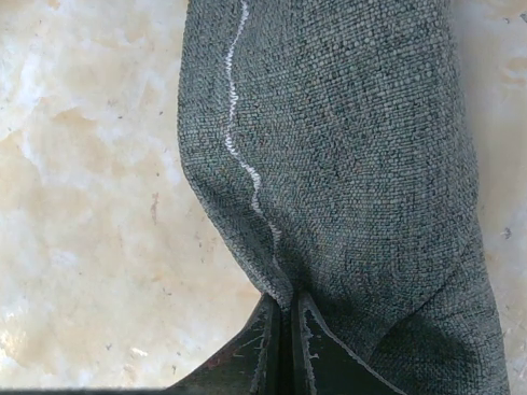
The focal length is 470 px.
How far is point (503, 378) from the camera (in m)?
0.128
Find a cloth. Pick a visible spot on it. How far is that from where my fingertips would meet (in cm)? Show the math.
Where the fingertips would meet: pixel (289, 302), depth ≈ 14.9 cm
Cloth: pixel (329, 158), depth ≈ 12.1 cm
Ahead = object depth - fingertip depth = 12.1 - 14.9 = -2.8 cm
Right of the fingertips ≈ 1.1 cm
Down from the fingertips ≈ -4.1 cm
Straight-line distance = √(ahead² + right² + down²) = √((-2.8)² + 1.1² + (-4.1)²) = 5.1 cm
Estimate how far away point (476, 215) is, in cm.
12.7
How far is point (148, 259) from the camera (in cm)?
17.6
